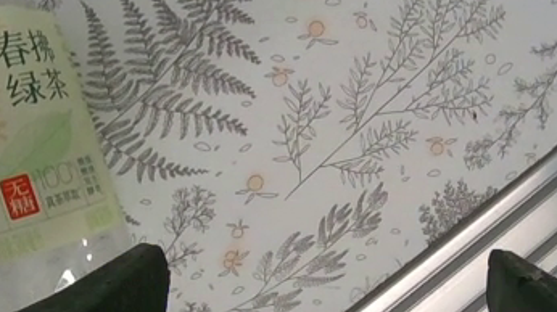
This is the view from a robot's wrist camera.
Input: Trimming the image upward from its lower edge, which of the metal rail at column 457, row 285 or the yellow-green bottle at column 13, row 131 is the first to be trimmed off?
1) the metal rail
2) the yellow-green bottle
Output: 1
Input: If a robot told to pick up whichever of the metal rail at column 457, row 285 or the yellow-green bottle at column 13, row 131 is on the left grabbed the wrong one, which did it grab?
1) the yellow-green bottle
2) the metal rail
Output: 2
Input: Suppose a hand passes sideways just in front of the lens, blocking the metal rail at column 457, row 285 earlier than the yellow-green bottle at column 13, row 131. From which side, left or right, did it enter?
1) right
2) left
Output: 1
